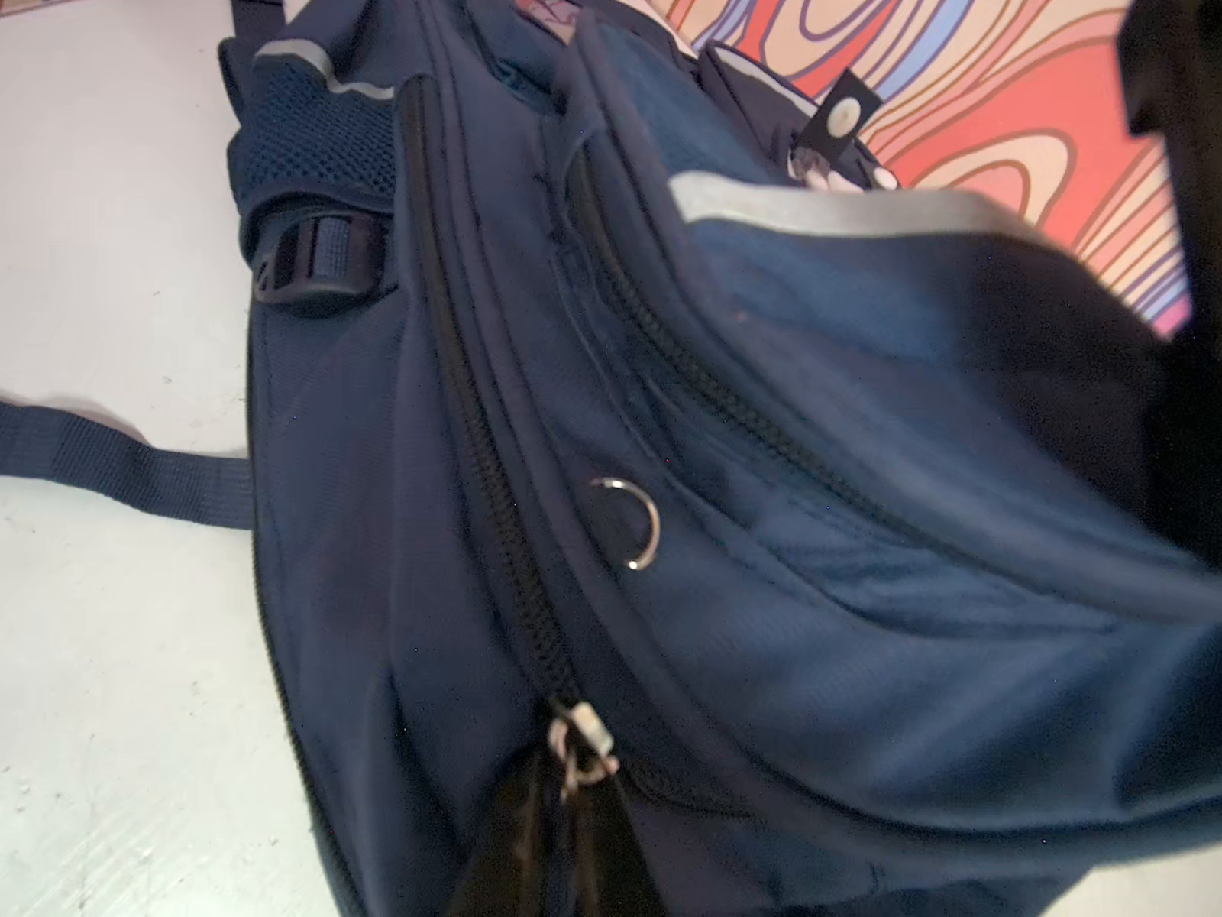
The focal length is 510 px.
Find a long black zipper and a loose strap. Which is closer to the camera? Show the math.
Long black zipper: at (480, 445), depth ≈ 9.9 cm
Loose strap: at (51, 445), depth ≈ 17.7 cm
Compare the depths: 9.9 < 17.7
Closer: long black zipper
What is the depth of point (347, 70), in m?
0.176
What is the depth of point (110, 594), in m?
0.175
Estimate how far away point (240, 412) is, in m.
0.206
